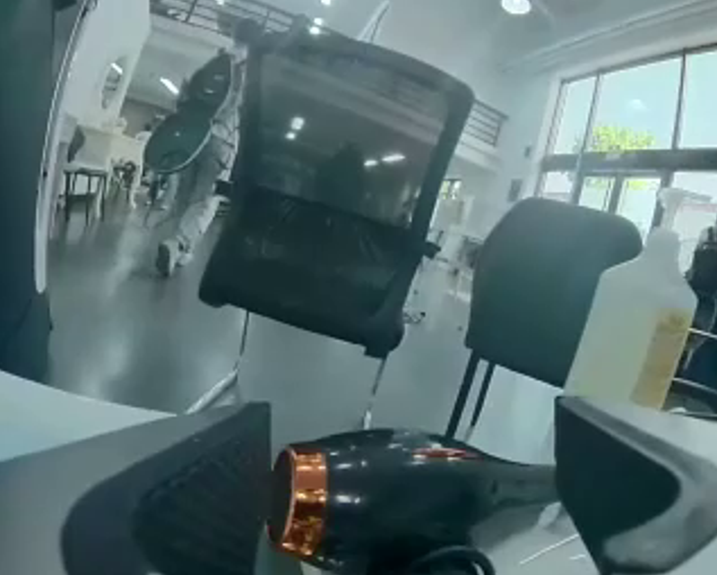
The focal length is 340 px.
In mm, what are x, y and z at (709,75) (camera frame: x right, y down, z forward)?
(4619, -2728, 2492)

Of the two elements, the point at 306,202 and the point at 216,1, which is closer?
the point at 306,202

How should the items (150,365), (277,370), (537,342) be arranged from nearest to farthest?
(537,342), (150,365), (277,370)

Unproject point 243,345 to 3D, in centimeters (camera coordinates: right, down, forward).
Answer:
(-41.1, 20.9, 122.6)

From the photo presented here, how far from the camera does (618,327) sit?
0.808 feet

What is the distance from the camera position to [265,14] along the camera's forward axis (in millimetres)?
4848

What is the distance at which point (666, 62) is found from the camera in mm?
3105

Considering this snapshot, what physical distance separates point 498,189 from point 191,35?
6.308 metres

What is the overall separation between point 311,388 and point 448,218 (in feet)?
21.727

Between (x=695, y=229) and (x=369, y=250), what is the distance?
4.579m

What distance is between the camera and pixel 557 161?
5.226 metres

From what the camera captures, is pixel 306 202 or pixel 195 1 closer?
pixel 306 202

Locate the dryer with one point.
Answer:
[396,492]

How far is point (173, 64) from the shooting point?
4875 mm

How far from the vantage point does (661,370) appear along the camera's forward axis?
23.0 centimetres

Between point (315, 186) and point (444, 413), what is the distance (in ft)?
3.520

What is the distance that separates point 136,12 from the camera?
249.7 centimetres

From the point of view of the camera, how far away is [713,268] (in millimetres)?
1801
